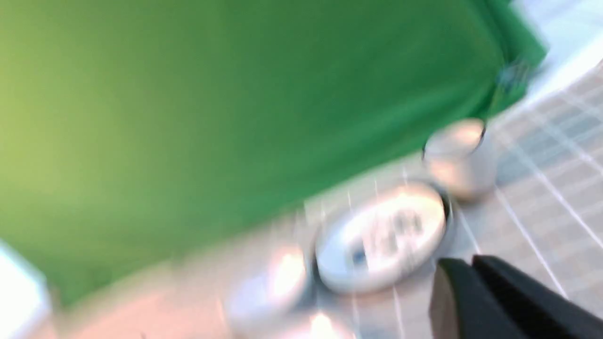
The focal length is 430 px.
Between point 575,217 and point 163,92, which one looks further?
point 163,92

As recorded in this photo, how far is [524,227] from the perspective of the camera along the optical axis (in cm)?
43.4

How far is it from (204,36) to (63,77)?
24.8cm

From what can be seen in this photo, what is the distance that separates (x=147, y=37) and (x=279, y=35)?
0.198 m

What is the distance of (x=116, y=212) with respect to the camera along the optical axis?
0.815 meters

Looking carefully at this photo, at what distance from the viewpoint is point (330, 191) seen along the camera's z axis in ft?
2.314

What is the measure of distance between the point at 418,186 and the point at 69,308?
0.744 metres

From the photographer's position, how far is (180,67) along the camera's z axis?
2.154 ft

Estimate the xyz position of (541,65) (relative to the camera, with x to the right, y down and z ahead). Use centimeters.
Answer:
(35.7, -17.3, 66.4)

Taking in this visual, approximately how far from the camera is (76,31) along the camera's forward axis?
644 mm

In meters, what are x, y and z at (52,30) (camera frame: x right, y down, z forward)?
(-0.387, -0.222, 0.646)

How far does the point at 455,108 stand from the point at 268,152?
1.000 feet

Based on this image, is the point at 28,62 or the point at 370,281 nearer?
the point at 370,281

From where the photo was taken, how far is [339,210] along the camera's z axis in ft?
2.116

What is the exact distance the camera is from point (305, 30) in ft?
2.014

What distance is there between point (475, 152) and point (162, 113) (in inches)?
19.10

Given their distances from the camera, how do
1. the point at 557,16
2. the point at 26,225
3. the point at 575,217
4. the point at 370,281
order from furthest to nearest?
the point at 26,225
the point at 557,16
the point at 370,281
the point at 575,217

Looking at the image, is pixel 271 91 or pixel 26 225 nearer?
pixel 271 91

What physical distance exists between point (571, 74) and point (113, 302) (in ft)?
2.754

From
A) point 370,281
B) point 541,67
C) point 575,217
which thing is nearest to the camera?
point 575,217

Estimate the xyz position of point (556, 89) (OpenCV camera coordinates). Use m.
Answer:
(0.340, -0.122, 0.594)

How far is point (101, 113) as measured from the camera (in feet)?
2.328

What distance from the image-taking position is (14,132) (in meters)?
0.745
